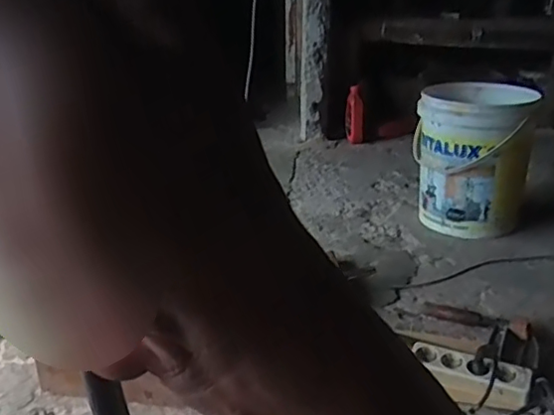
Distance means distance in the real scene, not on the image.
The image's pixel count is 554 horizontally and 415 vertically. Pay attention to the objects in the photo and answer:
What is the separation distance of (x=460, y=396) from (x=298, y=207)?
88.8cm

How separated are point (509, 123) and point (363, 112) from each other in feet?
3.249

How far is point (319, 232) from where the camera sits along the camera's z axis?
5.454ft

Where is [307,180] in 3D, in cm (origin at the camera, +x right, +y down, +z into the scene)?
(10.5, -9.2, 203.2)

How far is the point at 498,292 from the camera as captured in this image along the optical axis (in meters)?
1.342

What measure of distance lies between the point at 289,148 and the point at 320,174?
1.007ft

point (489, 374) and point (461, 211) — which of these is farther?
point (461, 211)

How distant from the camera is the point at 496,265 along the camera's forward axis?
1480 mm

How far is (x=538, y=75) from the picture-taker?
237.4 centimetres

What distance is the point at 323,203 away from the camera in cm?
184.4

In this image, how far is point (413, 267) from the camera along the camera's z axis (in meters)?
1.441

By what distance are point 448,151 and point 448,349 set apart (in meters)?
0.592

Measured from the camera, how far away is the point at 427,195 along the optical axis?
1633mm

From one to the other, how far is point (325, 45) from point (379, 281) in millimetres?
1190

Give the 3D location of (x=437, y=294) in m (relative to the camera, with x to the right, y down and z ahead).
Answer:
(0.355, 0.193, 1.334)

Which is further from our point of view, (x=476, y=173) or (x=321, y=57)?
(x=321, y=57)

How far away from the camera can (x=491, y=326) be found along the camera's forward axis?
3.925ft

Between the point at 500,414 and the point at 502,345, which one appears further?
the point at 502,345

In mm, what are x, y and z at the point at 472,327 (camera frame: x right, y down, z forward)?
(393, 240, 1207)

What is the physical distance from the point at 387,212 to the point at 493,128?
433 mm

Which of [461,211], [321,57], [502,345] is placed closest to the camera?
[502,345]

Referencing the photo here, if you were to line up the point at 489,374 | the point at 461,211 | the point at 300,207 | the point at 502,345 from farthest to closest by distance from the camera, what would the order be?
the point at 300,207
the point at 461,211
the point at 502,345
the point at 489,374

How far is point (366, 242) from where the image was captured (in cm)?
160.6
